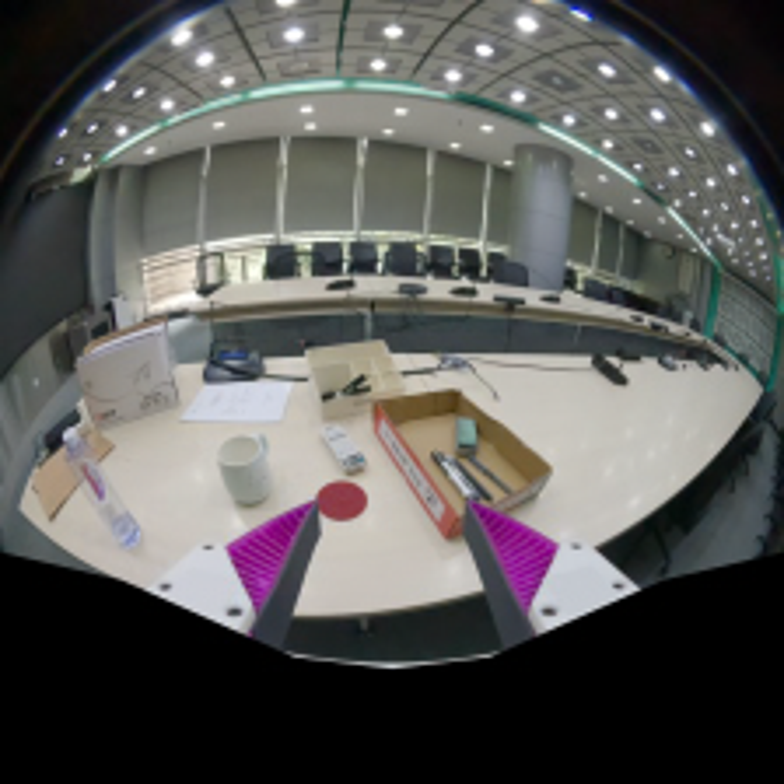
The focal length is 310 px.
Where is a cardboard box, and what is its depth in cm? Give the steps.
Location: (334, 369)
Opposite edges: (313, 386), (395, 368)
Span in the image = sqrt((395 - 313)^2 + (386 - 368)^2) = 84 px
Actual span: about 22.3 cm
Distance from the camera = focal length * actual span / span in the image = 310 * 22.3 / 84 = 82.3 cm
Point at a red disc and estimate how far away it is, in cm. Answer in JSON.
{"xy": [337, 498], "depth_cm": 51.4}
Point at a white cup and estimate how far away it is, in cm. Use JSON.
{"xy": [246, 470], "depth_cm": 43.4}
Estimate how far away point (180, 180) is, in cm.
314.3
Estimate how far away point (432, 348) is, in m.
2.497
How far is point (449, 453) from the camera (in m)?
0.644
